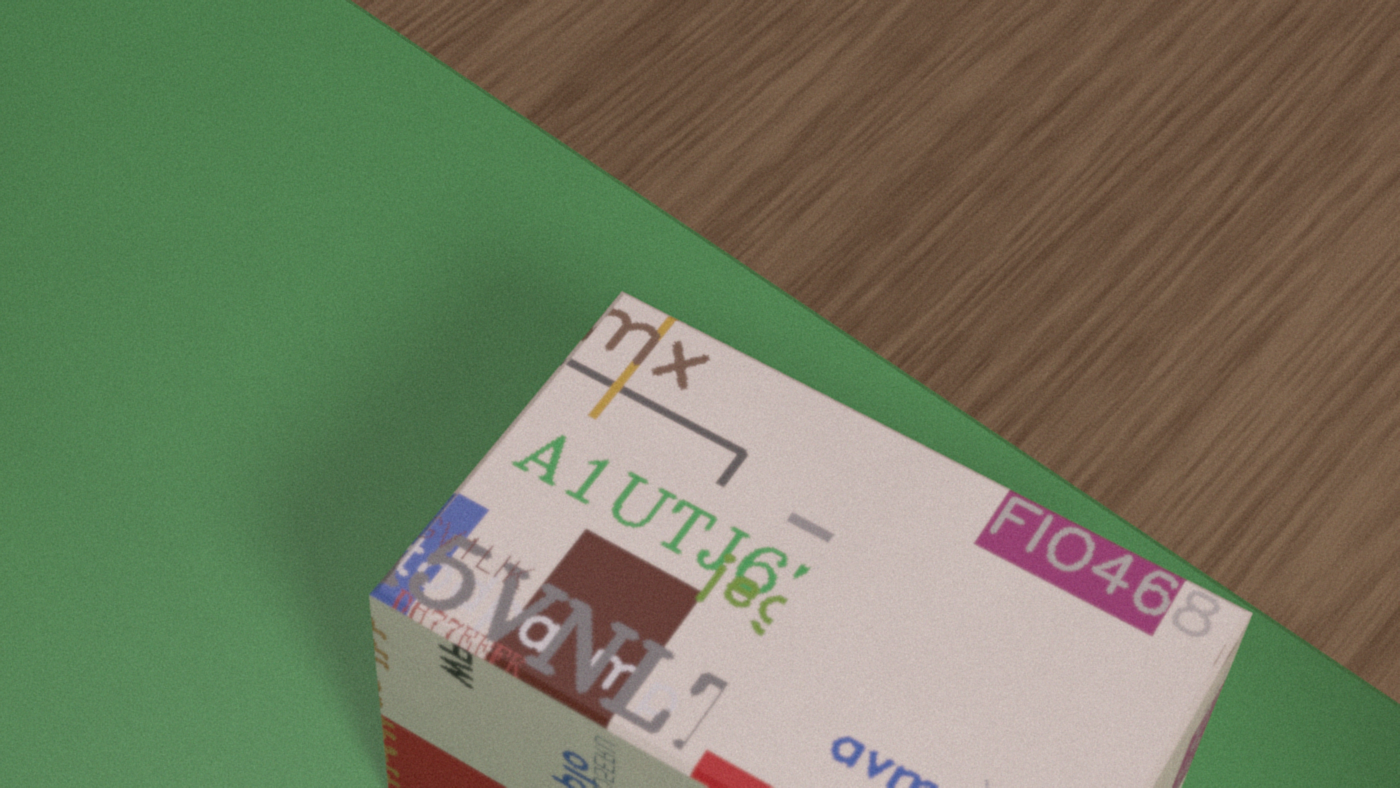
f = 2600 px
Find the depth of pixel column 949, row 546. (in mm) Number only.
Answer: 280
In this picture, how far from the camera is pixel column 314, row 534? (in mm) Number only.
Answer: 333
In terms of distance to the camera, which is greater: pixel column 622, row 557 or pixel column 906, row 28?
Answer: pixel column 906, row 28
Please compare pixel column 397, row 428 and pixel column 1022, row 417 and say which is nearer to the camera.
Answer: pixel column 397, row 428
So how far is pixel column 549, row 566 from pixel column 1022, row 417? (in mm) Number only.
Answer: 907
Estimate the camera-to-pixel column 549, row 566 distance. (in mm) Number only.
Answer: 276
